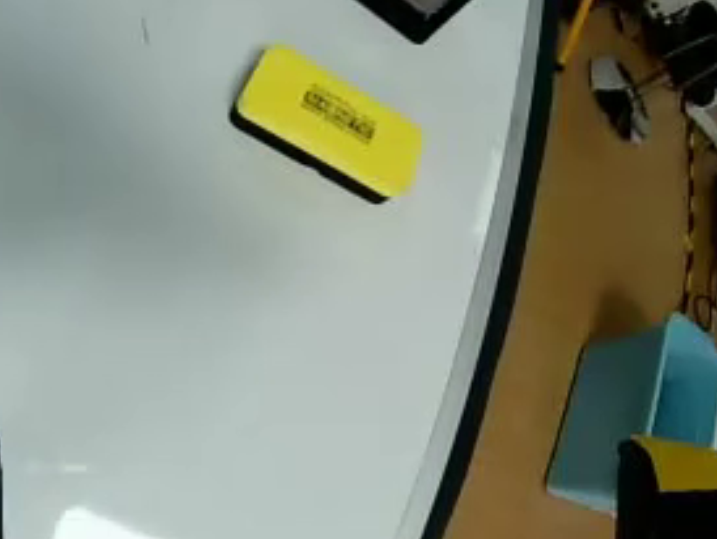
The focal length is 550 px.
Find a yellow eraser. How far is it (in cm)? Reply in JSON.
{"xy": [291, 105], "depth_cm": 30.2}
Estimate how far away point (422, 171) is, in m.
0.36
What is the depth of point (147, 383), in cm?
25.3
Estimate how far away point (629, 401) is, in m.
1.15
